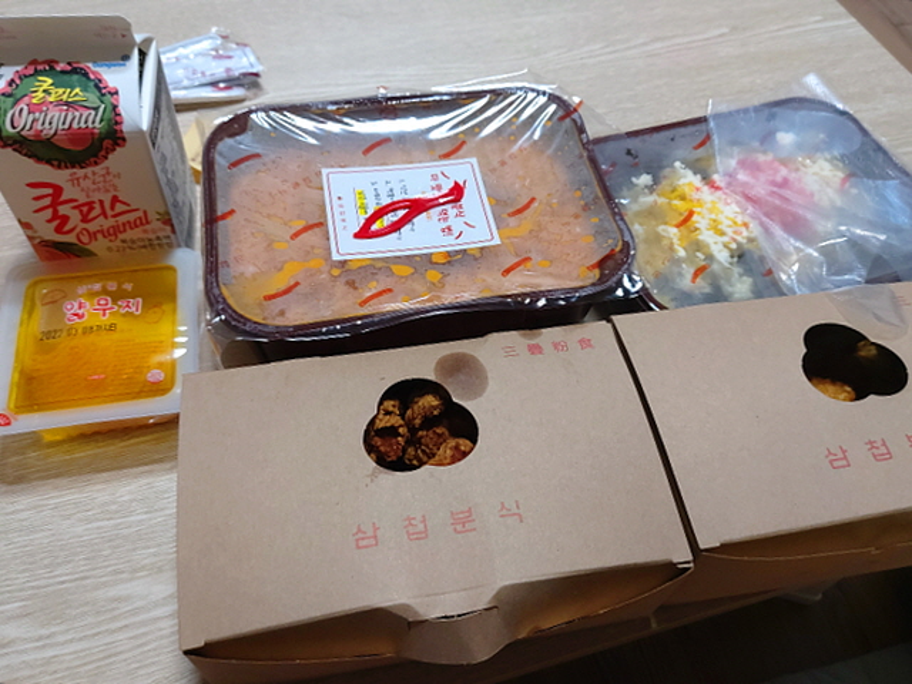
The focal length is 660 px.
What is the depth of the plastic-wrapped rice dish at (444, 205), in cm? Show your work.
Edge pixels: (204, 267), (630, 232)
Physical span ≈ 24.5 cm
Span in pixels = √((630 − 204)² + (267 − 232)²) = 427 px
Distance = focal length × physical span ÷ span in pixels = 660 × 24.5 ÷ 427 = 37.9 cm
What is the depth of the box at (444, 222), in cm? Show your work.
Edge pixels: (203, 268), (626, 222)
Physical span ≈ 24.4 cm
Span in pixels = √((626 − 203)² + (268 − 222)²) = 425 px
Distance = focal length × physical span ÷ span in pixels = 660 × 24.4 ÷ 425 = 37.9 cm
